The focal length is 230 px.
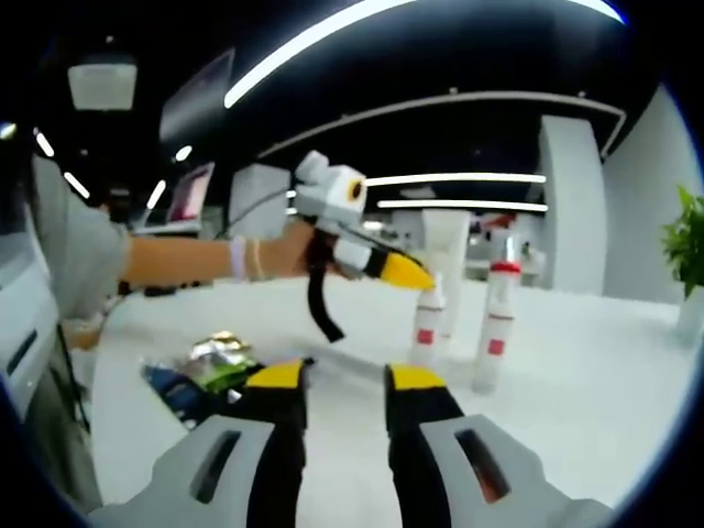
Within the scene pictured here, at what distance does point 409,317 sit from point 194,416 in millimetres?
478

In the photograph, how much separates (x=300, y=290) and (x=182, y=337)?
0.433m

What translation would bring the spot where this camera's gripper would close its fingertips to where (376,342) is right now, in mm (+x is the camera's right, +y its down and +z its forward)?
(35, 74, 242)

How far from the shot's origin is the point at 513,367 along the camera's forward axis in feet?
0.873

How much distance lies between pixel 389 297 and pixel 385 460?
0.598 meters

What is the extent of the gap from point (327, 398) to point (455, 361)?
0.206 meters

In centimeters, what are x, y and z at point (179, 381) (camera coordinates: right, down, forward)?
(-17.9, 12.4, 17.7)

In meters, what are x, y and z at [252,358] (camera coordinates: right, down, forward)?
(-0.126, 0.123, 0.270)

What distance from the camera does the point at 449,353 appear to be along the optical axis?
332mm

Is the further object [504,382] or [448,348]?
[448,348]

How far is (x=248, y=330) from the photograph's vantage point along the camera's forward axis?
1.164ft

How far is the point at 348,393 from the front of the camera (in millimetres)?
225

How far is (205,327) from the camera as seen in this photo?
33.1 centimetres

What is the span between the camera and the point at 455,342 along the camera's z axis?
378mm

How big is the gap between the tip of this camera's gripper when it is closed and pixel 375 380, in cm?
15.4

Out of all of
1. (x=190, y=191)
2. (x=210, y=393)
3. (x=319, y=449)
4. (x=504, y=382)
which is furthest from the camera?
(x=190, y=191)

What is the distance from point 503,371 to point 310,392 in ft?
0.882

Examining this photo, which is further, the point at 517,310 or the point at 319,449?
the point at 517,310

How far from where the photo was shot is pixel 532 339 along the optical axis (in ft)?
1.207

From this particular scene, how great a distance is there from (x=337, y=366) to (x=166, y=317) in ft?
1.063

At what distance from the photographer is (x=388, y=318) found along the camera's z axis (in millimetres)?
505

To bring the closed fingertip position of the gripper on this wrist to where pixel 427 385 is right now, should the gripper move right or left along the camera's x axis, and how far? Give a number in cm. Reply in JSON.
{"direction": "right", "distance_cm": 2.2}

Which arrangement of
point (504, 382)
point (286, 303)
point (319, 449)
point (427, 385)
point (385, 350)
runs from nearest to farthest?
1. point (427, 385)
2. point (319, 449)
3. point (504, 382)
4. point (385, 350)
5. point (286, 303)

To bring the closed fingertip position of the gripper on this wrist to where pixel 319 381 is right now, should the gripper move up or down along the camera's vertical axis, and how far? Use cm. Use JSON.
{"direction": "down", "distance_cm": 7.8}

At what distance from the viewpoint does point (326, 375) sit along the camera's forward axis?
10.13 inches

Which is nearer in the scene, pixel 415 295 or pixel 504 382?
pixel 504 382

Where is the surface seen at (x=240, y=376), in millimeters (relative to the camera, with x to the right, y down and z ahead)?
(-121, 126, 220)
